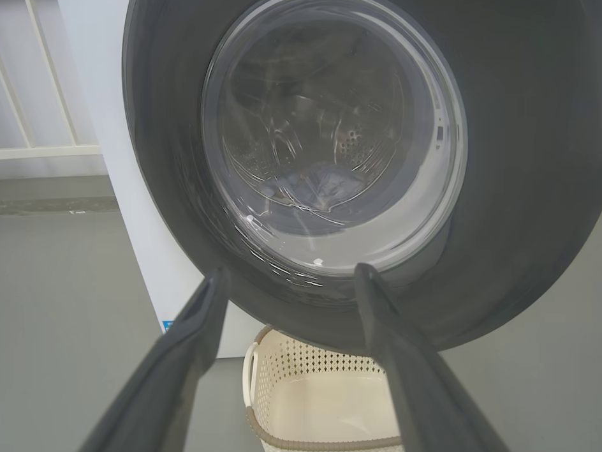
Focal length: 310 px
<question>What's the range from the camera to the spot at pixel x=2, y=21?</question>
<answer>804 mm</answer>
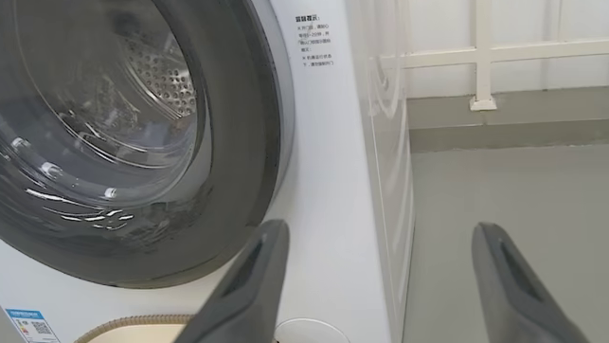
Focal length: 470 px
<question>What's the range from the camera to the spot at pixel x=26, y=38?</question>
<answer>545 mm</answer>
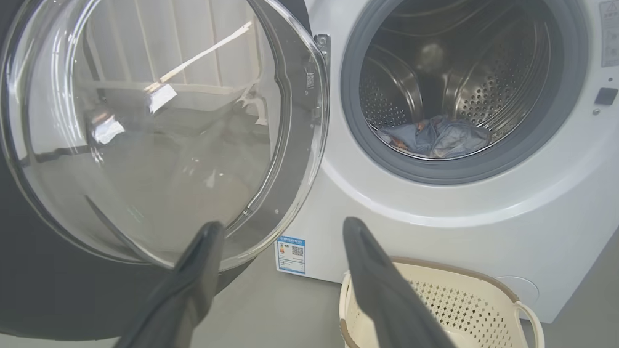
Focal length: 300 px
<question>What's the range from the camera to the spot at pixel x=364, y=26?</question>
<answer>422 mm</answer>
